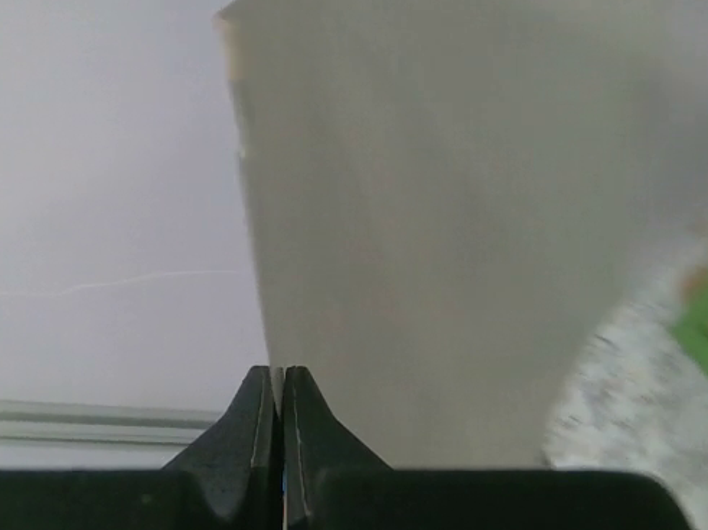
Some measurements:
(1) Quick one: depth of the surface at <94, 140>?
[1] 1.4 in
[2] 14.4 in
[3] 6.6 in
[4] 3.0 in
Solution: 2
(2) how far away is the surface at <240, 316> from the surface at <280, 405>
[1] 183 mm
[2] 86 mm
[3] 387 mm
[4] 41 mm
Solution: 3
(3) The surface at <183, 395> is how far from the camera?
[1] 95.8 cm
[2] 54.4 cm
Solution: 2
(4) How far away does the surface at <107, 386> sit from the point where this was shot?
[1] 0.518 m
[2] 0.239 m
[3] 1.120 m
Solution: 1
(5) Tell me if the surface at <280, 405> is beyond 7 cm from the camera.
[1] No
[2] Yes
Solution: 2
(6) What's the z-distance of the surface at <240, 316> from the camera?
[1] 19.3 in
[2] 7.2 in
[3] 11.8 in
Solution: 1
